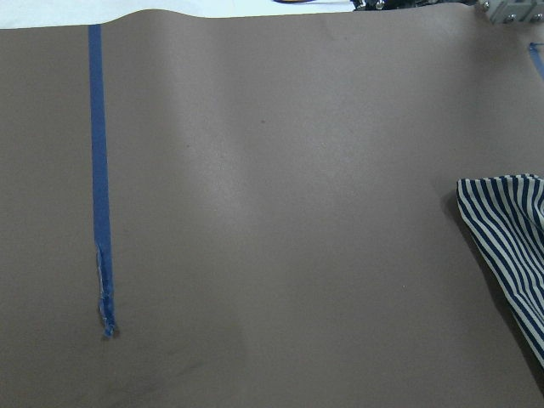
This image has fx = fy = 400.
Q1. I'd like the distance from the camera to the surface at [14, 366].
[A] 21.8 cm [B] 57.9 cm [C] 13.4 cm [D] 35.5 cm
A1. A

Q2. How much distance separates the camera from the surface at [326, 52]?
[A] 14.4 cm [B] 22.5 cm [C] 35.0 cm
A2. C

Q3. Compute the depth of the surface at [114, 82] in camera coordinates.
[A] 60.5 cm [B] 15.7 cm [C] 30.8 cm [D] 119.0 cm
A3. C

